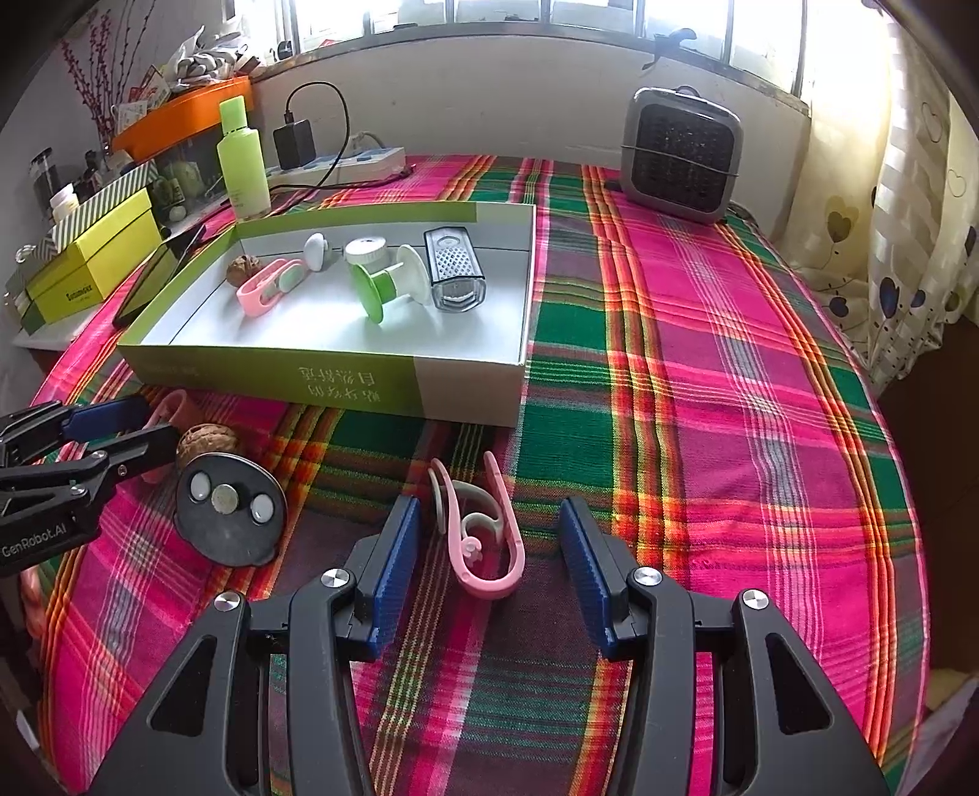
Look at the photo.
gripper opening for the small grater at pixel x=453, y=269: 2.6 cm.
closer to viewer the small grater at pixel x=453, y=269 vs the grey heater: The small grater.
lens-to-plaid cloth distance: 16.0 cm.
